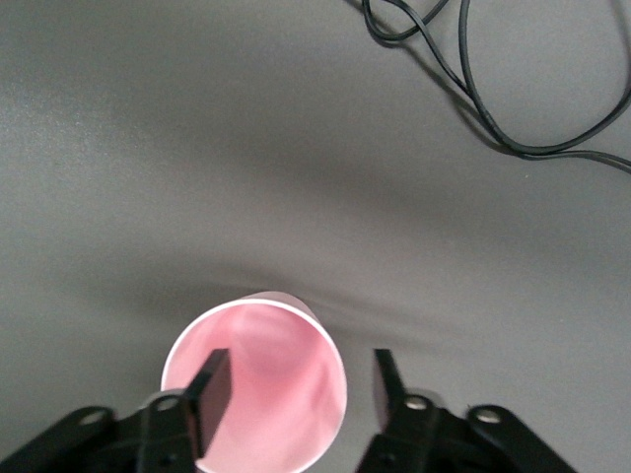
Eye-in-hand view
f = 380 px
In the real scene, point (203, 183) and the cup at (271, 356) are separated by 11 cm, point to point.
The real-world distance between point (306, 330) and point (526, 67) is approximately 22 cm.
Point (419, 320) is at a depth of 24 cm.
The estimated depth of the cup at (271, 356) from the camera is 22 cm.
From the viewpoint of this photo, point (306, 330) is 23 cm away.
